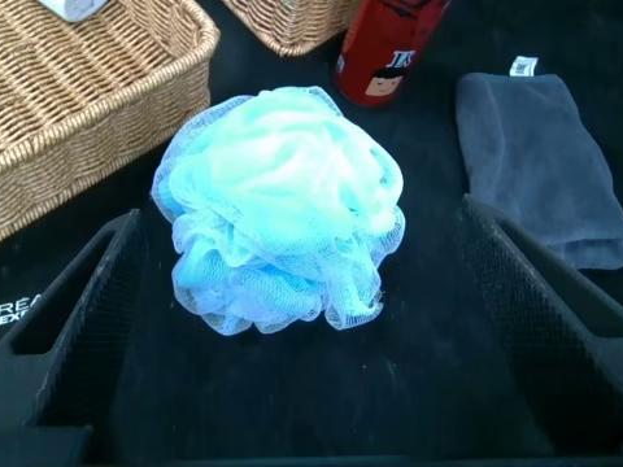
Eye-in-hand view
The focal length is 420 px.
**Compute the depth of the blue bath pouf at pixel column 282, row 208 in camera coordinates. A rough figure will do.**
20 centimetres

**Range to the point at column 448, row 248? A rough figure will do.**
32 centimetres

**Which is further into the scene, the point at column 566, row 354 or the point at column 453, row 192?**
the point at column 453, row 192

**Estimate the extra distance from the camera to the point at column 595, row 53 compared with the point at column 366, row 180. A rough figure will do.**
24 centimetres

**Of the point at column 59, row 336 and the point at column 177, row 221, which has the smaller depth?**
the point at column 59, row 336

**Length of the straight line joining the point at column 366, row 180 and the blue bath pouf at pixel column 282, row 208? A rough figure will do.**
5 centimetres

